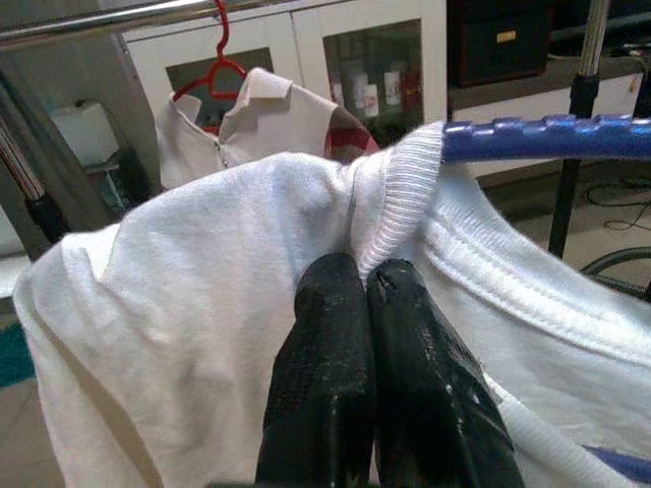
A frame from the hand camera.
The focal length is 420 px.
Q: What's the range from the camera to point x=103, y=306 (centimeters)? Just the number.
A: 10.5
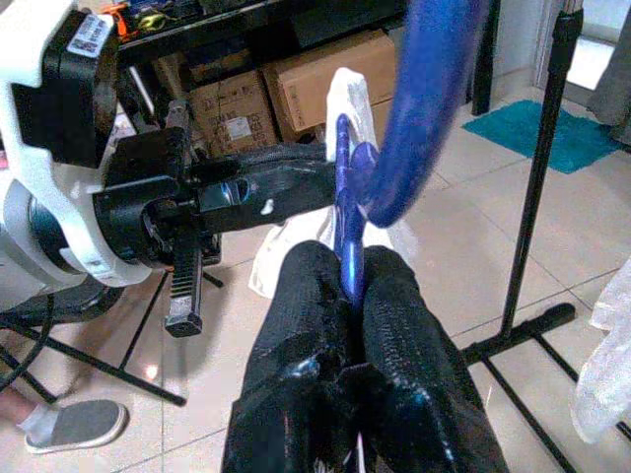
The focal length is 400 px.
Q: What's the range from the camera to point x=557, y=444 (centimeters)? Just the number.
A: 73.6
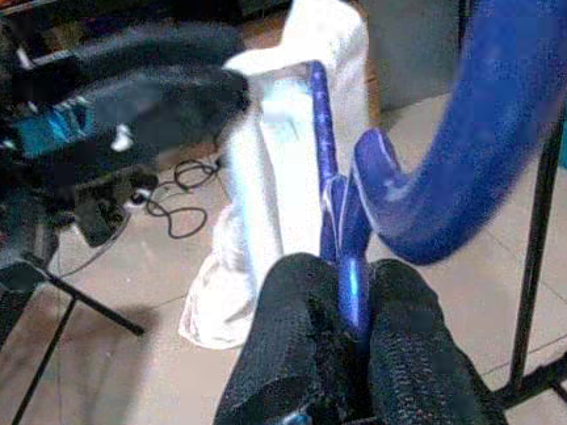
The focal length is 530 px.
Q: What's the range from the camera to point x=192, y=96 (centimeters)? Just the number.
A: 15.6
